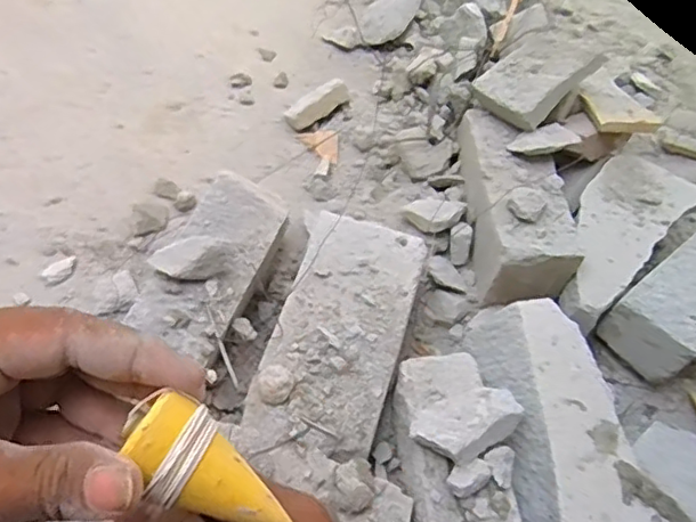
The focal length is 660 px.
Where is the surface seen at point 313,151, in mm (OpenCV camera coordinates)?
(-39, -125, 752)

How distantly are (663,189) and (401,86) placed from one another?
0.993 feet

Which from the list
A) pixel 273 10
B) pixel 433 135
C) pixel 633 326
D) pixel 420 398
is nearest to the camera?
pixel 420 398

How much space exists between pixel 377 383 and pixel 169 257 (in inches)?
7.72

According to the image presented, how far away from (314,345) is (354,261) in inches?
3.33

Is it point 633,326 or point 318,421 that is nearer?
point 318,421

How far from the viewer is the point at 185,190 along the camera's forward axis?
69.5 cm

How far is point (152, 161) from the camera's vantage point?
0.737 meters

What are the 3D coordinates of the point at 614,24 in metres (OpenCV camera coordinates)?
(0.372, -0.330, 0.925)

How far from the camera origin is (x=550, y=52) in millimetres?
665

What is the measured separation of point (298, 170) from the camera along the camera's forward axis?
2.437 feet

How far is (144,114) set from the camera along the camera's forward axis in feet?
2.546

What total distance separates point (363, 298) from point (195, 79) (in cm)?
40.8

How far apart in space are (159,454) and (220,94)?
25.79 inches

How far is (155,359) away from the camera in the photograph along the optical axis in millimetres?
206

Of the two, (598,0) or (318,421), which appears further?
(598,0)

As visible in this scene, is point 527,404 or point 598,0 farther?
point 598,0

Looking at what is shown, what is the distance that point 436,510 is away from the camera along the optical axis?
0.480m

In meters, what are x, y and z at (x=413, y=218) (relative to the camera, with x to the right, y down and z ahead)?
(0.066, -0.043, 0.662)

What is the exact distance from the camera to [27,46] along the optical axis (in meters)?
0.829

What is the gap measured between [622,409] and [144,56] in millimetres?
677

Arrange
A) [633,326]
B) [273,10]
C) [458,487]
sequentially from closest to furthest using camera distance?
[458,487]
[633,326]
[273,10]

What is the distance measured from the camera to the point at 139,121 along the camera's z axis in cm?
77.0
